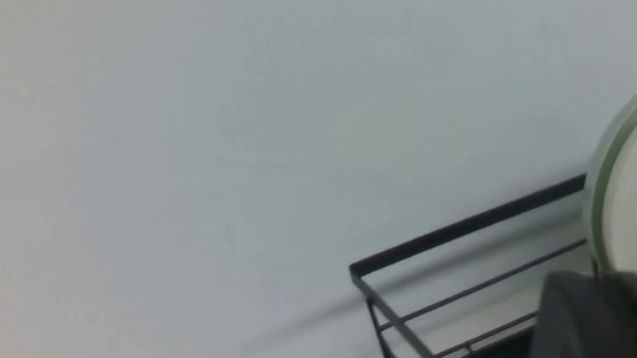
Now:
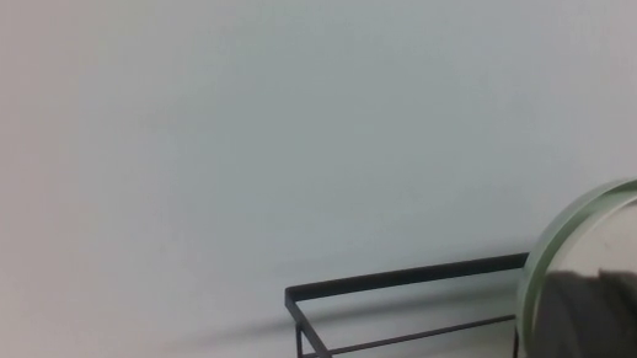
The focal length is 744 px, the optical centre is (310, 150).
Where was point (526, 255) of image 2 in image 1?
[584, 176]
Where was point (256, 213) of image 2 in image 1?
[303, 198]
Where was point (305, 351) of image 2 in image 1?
[381, 322]
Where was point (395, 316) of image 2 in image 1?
[466, 266]
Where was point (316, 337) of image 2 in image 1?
[387, 307]
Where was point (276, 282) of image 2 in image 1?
[339, 260]
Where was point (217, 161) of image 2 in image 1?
[252, 158]
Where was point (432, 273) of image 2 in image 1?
[490, 218]
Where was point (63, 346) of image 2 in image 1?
out of view
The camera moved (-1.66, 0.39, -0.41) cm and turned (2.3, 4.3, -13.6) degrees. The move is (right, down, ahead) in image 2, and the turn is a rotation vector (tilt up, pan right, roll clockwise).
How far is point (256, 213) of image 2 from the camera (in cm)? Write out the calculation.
Match in image 1: (303, 198)
Lens distortion: small
With the camera's turn undone = (303, 198) rotated by (-2.3, -4.3, 13.6) degrees = (233, 218)
Shift in x = 233 - 256 = -23 px
Pixels from centre = 233 - 310 = -77 px
Depth = (focal length * move right - pixels from centre * move ahead) / shift = (744 * (-1.66) - (-77) * (-0.41)) / (-23) = (-1235.04 - 31.57) / (-23) = -1266.61 / (-23) = 55.1 cm
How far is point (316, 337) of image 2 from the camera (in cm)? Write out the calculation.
Match in image 1: (387, 307)
Lens distortion: small
With the camera's turn undone = (387, 307) rotated by (-2.3, -4.3, 13.6) degrees = (289, 345)
Shift in x = 289 - 316 = -27 px
Pixels from centre = 289 - 310 = -21 px
Depth = (focal length * move right - pixels from centre * move ahead) / shift = (744 * (-1.66) - (-21) * (-0.41)) / (-27) = (-1235.04 - 8.61) / (-27) = -1243.65 / (-27) = 46.1 cm
